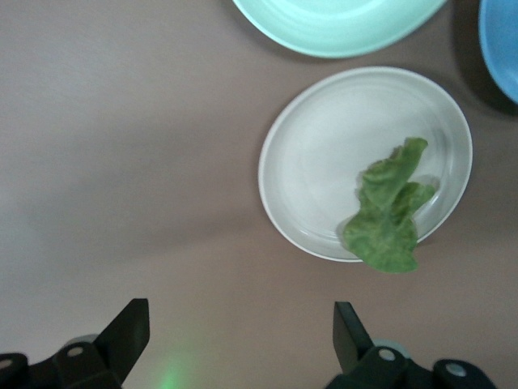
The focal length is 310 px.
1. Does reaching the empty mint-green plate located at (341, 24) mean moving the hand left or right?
Right.
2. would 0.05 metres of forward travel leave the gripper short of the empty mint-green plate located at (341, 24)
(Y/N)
Y.
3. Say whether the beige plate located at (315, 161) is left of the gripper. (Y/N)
N.
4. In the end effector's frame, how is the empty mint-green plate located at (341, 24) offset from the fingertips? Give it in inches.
2.9 inches right, 7.6 inches up, 4.1 inches forward.
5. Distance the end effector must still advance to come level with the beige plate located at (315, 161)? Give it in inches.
Approx. 6.3 inches.
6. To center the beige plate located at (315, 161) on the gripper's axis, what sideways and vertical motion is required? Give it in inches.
2.5 inches right, 3.3 inches up.
